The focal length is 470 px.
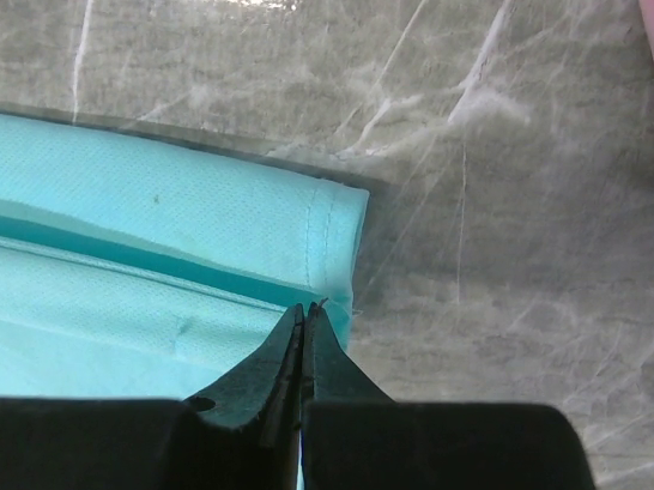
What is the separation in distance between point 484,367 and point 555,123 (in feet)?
0.312

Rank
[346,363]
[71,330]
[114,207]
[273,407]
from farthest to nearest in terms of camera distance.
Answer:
[71,330]
[114,207]
[346,363]
[273,407]

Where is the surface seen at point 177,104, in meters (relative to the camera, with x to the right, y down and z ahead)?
(-0.050, -0.047, 0.159)

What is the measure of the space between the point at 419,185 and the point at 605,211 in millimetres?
59

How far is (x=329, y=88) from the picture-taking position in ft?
0.486

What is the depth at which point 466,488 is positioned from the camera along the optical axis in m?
0.030

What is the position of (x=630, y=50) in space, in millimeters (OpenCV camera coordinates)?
(83, -53, 130)

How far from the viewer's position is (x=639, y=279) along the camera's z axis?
0.158m

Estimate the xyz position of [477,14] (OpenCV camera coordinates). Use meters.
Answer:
(0.042, -0.064, 0.133)

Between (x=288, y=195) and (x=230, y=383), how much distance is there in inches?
3.21

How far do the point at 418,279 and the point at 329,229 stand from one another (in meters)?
0.042

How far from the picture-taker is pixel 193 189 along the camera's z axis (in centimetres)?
16.1

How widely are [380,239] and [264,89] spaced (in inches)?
2.51

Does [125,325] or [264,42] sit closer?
[264,42]

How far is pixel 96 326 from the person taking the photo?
0.186m

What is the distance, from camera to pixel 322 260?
15.5cm

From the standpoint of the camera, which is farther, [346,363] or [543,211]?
[543,211]

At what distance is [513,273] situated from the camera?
0.165m

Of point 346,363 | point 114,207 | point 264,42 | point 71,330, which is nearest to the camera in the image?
point 346,363

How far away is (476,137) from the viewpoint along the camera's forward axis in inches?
5.80

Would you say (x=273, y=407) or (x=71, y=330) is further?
(x=71, y=330)

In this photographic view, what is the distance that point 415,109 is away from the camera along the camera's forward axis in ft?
0.481

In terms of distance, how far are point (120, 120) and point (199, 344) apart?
8.6 cm
